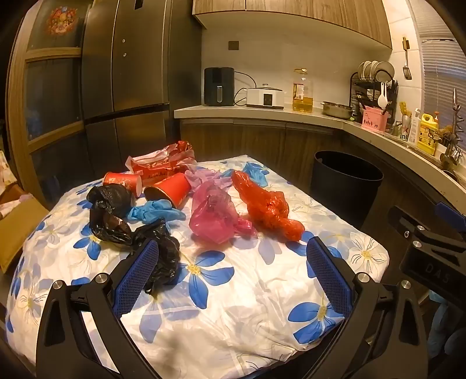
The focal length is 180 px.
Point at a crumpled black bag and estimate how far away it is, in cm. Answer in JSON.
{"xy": [110, 200], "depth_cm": 27.3}
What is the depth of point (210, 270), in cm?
23.9
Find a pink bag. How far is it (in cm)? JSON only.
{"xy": [214, 216], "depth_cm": 25.2}
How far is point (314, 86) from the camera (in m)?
1.228
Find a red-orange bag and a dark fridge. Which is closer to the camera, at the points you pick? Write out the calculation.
Red-orange bag: pixel (268, 207), depth ≈ 29.8 cm
Dark fridge: pixel (125, 87), depth ≈ 76.7 cm
Depths: 29.8 < 76.7
Closer to the camera: red-orange bag
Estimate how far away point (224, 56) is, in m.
1.201
